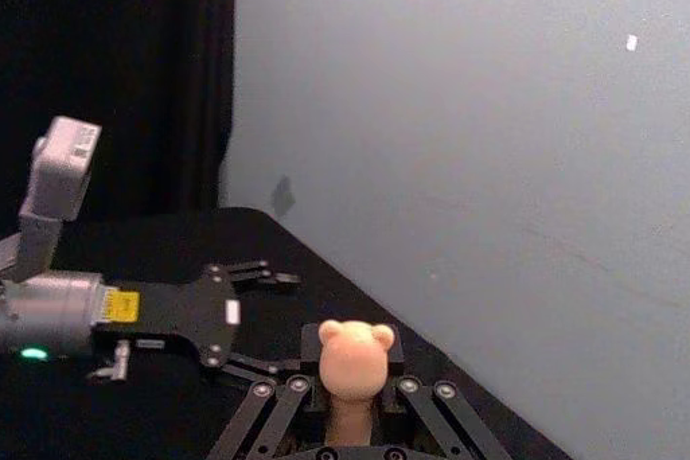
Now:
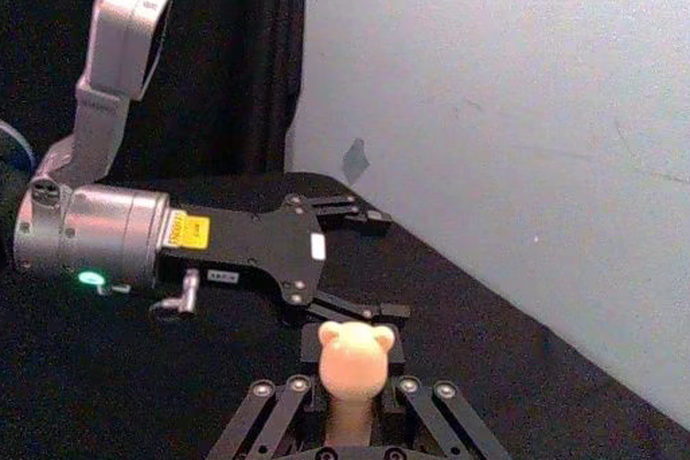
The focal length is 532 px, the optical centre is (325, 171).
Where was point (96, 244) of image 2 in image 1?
[38, 325]
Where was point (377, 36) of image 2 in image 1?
[300, 85]
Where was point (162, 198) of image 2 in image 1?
[96, 279]
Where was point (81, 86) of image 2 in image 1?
[24, 213]
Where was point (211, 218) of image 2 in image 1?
[140, 292]
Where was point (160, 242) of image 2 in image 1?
[95, 319]
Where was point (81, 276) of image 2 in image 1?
[24, 352]
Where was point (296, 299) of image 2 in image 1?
[212, 361]
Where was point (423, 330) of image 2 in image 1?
hidden
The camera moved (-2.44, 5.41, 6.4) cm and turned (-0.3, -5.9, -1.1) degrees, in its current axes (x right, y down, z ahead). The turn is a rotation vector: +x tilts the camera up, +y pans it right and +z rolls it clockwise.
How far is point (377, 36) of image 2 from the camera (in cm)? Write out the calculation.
Match in image 1: (300, 85)
Lens distortion: small
With the camera's turn undone = (300, 85) rotated by (0.3, 5.9, 1.1) degrees = (357, 82)
Parallax in y = 82 - 36 = 46 px
Pixels from centre = 82 - 171 = -89 px
Depth = (focal length · move down - pixels from centre · move ahead) / parallax = (532 · 5.41 - (-89) · 6.4) / 46 = (2878.12 - (-569.6)) / 46 = 3447.72 / 46 = 75.0 cm
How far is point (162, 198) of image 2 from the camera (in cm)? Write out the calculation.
Match in image 1: (96, 279)
Lens distortion: small
With the camera's turn undone = (96, 279) rotated by (0.3, 5.9, 1.1) degrees = (157, 268)
Parallax in y = 268 - 198 = 70 px
Pixels from centre = 268 - 171 = 97 px
Depth = (focal length · move down - pixels from centre · move ahead) / parallax = (532 · 5.41 - 97 · 6.4) / 70 = (2878.12 - 620.8) / 70 = 2257.32 / 70 = 32.2 cm
